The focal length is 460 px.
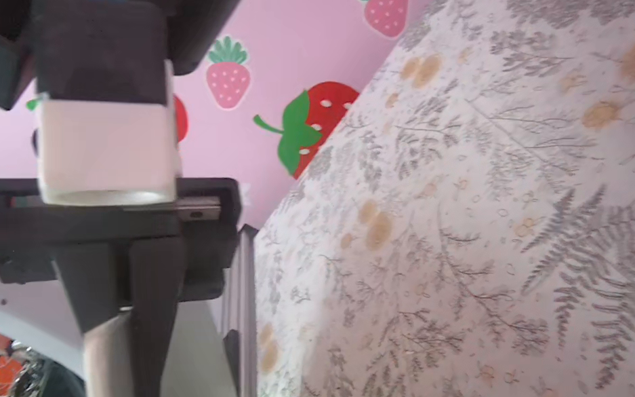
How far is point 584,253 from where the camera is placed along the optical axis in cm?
27.7

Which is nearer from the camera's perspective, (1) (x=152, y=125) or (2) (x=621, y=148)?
(1) (x=152, y=125)

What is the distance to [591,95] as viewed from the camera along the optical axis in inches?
12.87

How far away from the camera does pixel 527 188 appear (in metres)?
0.334

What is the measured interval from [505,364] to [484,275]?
6.5 centimetres

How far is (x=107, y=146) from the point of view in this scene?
10.9 centimetres

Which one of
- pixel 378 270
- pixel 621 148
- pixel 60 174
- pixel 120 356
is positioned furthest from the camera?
pixel 378 270

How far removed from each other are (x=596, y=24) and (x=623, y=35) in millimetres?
28

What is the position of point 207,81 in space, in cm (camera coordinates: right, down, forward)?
(-16.3, -15.6, 67.3)

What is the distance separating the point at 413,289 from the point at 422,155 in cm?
13.8

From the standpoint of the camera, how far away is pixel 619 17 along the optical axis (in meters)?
0.340

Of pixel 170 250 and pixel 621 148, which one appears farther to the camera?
pixel 621 148

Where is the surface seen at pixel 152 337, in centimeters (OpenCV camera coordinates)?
(-5.8, 4.5, 15.2)

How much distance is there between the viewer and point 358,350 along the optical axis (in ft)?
1.334

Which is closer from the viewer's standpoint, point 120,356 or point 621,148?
point 120,356

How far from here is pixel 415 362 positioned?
34.4 cm

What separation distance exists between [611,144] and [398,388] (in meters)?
0.211

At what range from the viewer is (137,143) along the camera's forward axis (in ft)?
0.366

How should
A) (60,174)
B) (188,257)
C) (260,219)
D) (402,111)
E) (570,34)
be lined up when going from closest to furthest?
1. (60,174)
2. (188,257)
3. (570,34)
4. (402,111)
5. (260,219)

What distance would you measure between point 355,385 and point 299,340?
12.2cm

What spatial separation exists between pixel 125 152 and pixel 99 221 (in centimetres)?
6.0

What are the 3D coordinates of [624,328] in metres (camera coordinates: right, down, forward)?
(0.158, 0.064, 0.240)

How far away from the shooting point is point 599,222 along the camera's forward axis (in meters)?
0.279
